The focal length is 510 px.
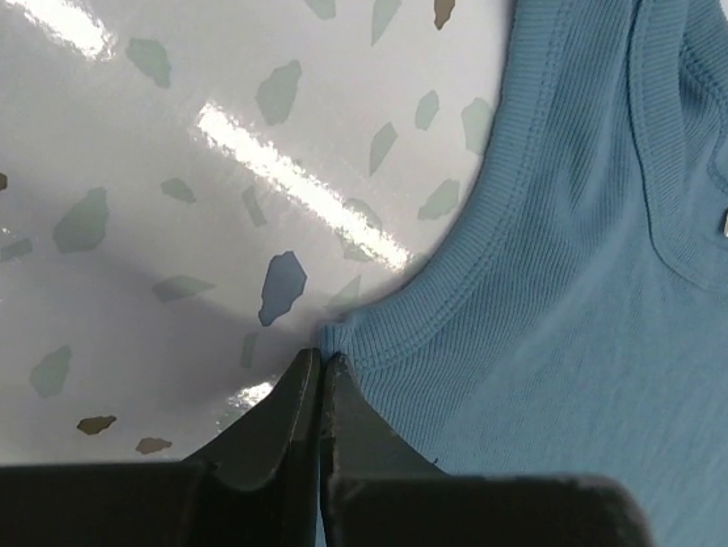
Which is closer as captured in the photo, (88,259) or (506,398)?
(88,259)

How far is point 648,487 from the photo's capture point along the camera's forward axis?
0.832 ft

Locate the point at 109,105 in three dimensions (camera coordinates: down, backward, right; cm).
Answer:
(-3.8, -11.4, -5.8)

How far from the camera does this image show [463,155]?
0.159 metres

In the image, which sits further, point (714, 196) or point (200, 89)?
point (714, 196)

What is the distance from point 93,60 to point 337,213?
2.73 inches

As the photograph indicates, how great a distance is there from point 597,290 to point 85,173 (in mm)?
174

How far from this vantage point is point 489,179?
0.163 metres

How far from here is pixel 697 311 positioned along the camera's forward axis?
0.774 feet

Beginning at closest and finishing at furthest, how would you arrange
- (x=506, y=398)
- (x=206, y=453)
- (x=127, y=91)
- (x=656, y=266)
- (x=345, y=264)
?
1. (x=206, y=453)
2. (x=127, y=91)
3. (x=345, y=264)
4. (x=506, y=398)
5. (x=656, y=266)

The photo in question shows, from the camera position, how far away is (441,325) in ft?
0.541

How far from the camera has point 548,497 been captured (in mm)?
32

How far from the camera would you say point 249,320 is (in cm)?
14.2

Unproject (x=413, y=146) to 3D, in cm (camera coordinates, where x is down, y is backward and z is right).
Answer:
(-3.7, -15.1, 1.5)

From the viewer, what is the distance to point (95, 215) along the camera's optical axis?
0.389 feet

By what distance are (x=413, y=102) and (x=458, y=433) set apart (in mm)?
114

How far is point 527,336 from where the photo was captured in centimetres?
18.1

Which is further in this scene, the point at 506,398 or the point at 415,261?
the point at 506,398

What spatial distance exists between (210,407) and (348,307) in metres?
0.049

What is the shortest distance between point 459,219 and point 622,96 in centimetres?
7.4

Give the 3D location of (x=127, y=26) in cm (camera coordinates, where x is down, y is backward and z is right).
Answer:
(-5.5, -11.2, -5.3)

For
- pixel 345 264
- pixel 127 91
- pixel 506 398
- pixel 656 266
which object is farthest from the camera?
pixel 656 266

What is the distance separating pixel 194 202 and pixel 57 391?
0.058 m
